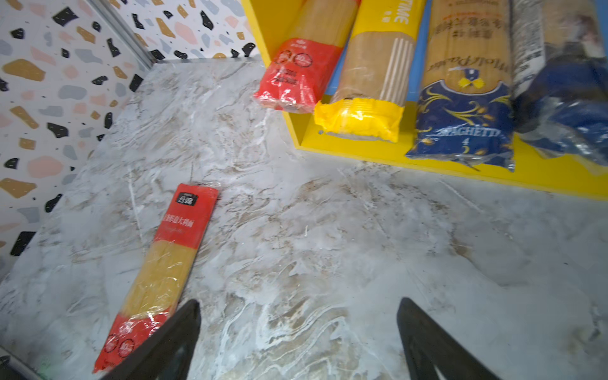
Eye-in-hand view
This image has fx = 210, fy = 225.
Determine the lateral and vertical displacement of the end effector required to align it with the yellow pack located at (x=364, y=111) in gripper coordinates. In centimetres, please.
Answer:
You'd move 6.2 cm to the right and 5.9 cm up.
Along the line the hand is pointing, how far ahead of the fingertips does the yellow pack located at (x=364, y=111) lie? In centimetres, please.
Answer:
Something like 14.2 cm.
